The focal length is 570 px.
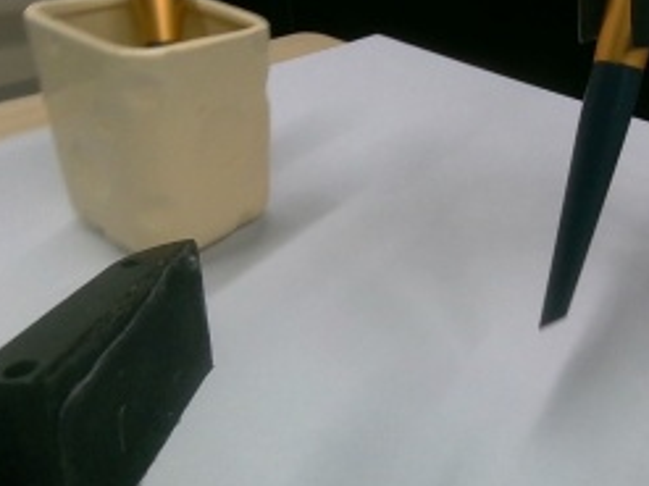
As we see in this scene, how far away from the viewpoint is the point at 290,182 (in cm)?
36.9

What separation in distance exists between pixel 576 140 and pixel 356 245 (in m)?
0.156

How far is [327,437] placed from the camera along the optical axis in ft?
0.722

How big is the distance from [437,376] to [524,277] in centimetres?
9.2

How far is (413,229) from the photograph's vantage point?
13.15 inches

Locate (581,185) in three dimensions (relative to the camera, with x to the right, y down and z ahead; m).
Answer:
(0.088, -0.020, 0.183)

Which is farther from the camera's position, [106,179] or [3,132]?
[3,132]

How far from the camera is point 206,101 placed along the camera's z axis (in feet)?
0.846

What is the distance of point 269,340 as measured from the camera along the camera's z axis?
260 millimetres

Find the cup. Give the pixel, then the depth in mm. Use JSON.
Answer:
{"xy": [156, 116], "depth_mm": 246}

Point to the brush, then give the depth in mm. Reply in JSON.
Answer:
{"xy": [600, 132], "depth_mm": 175}

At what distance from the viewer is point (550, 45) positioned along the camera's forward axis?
0.843 m

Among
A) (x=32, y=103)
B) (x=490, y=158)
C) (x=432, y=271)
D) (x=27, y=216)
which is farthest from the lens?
(x=32, y=103)

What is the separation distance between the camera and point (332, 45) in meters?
0.653

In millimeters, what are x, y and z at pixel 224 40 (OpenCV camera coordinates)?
(-42, -87, 252)

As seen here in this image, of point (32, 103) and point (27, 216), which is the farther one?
point (32, 103)

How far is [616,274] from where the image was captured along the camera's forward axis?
0.306m

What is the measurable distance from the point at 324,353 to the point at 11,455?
19.6cm
